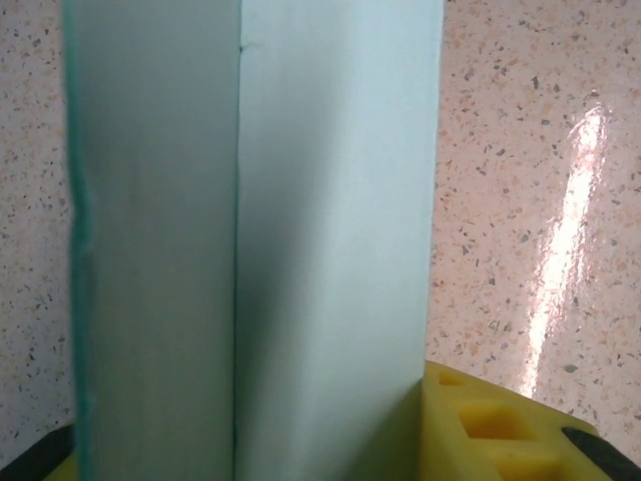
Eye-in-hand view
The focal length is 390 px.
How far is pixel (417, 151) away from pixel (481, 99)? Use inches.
roughly 4.7 in
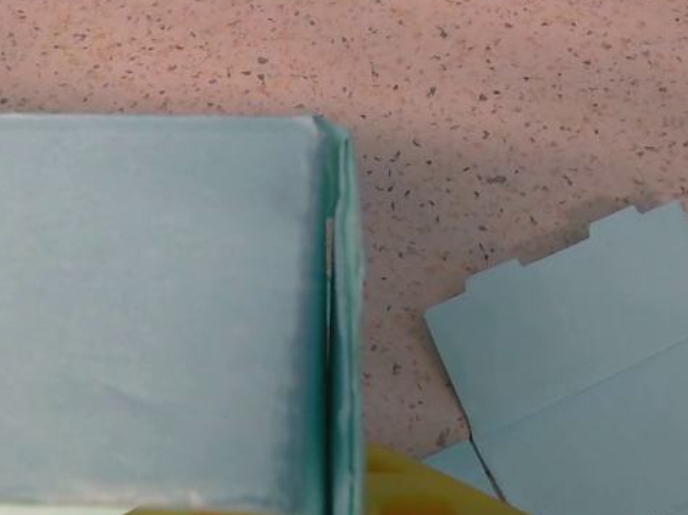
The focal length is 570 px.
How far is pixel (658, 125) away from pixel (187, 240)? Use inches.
roughly 8.6 in
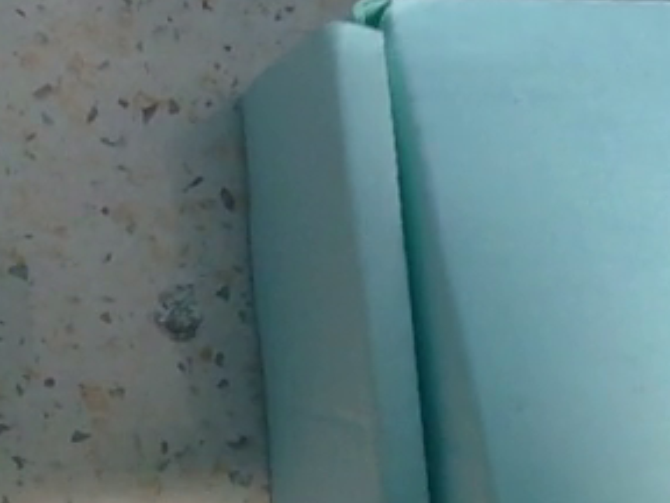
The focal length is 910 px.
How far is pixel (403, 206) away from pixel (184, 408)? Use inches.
roughly 2.0 in
